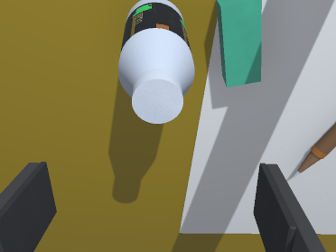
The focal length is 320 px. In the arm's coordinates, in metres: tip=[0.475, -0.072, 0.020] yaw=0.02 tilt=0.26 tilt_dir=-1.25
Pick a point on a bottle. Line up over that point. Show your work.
Bottle: at (155, 60)
Going straight down, the gripper lands at: (152, 85)
Offset right in the picture ≈ 0.003 m
Offset up in the picture ≈ 0.005 m
Picture right, in the arm's axes = (cos(yaw), sin(yaw)) = (cos(0.02), sin(0.02)) = (1.000, 0.020)
Picture up, in the arm's axes = (-sin(yaw), cos(yaw)) = (-0.020, 1.000)
Move = offset right · picture right + offset up · picture up = 0.003 · (1.000, 0.020) + 0.005 · (-0.020, 1.000) = (0.003, 0.005) m
New position = tip + move = (0.475, -0.072) + (0.003, 0.005) = (0.478, -0.067) m
Distance to move = √(0.003² + 0.005²) = 0.006 m
Lined up to begin with (within 0.02 m)? 0.006 < 0.02, so yes
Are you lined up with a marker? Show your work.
Marker: at (334, 136)
Going straight down, the gripper lands at: (152, 85)
Offset right in the picture ≈ 0.194 m
Offset up in the picture ≈ -0.126 m
Picture right, in the arm's axes = (cos(yaw), sin(yaw)) = (cos(0.02), sin(0.02)) = (1.000, 0.020)
Picture up, in the arm's axes = (-sin(yaw), cos(yaw)) = (-0.020, 1.000)
Move = offset right · picture right + offset up · picture up = 0.194 · (1.000, 0.020) + (-0.126) · (-0.020, 1.000) = (0.197, -0.122) m
New position = tip + move = (0.475, -0.072) + (0.197, -0.122) = (0.672, -0.194) m
Distance to move = √(0.197² + (-0.122)²) = 0.232 m
Lined up (within 0.02 m)? 0.232 ≥ 0.02, so no
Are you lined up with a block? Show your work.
Block: at (240, 38)
Going straight down, the gripper lands at: (152, 85)
Offset right in the picture ≈ 0.073 m
Offset up in the picture ≈ -0.012 m, after correcting for the viewing angle (in raw pixels, the point is above the landing spot)
Picture right, in the arm's axes = (cos(yaw), sin(yaw)) = (cos(0.02), sin(0.02)) = (1.000, 0.020)
Picture up, in the arm's axes = (-sin(yaw), cos(yaw)) = (-0.020, 1.000)
Move = offset right · picture right + offset up · picture up = 0.073 · (1.000, 0.020) + (-0.012) · (-0.020, 1.000) = (0.073, -0.011) m
New position = tip + move = (0.475, -0.072) + (0.073, -0.011) = (0.548, -0.083) m
Distance to move = √(0.073² + (-0.011)²) = 0.074 m
Lined up (within 0.02 m)? 0.074 ≥ 0.02, so no
